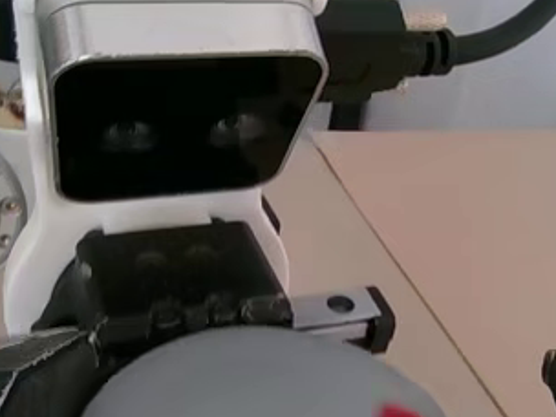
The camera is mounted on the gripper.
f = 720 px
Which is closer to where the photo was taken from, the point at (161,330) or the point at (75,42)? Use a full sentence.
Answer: Weighing the point at (161,330) against the point at (75,42) for camera distance, the nearer is the point at (75,42).
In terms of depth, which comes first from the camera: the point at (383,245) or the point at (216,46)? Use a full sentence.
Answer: Comparing how far the point at (383,245) and the point at (216,46) are from the camera, the nearer is the point at (216,46).
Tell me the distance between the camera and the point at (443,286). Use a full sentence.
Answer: Measured from the camera, the point at (443,286) is 504 millimeters away.
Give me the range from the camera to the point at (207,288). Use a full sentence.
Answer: Looking through the camera, the point at (207,288) is about 137 millimeters away.
